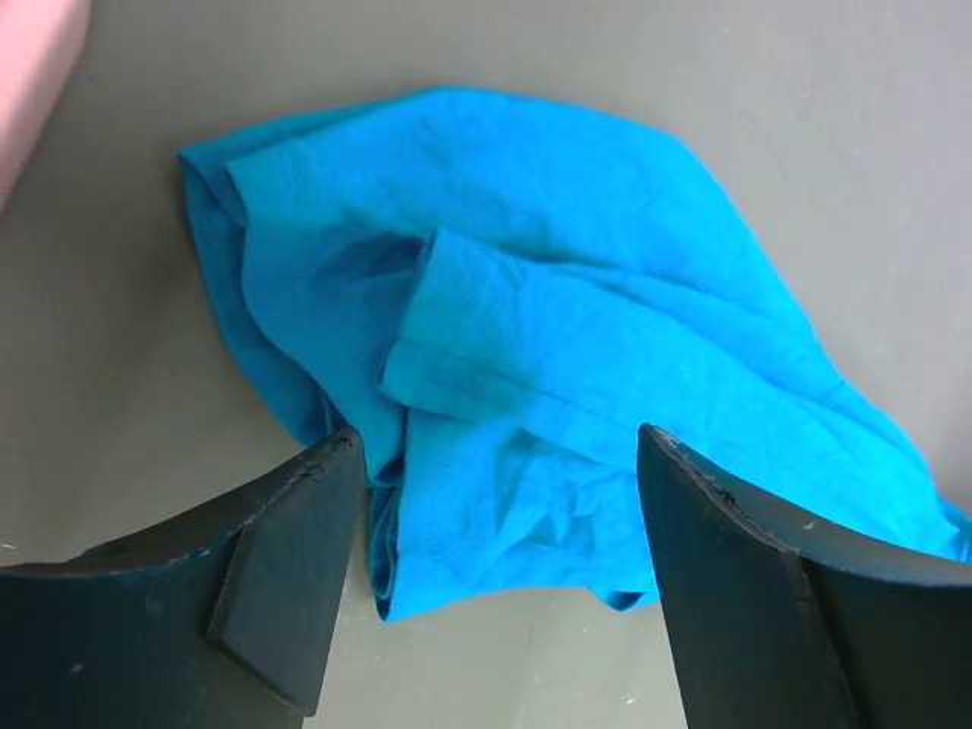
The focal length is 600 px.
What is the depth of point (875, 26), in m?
0.318
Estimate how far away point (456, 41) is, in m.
0.183
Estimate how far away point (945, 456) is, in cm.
42.6
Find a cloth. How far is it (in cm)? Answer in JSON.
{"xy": [497, 281], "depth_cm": 16.9}
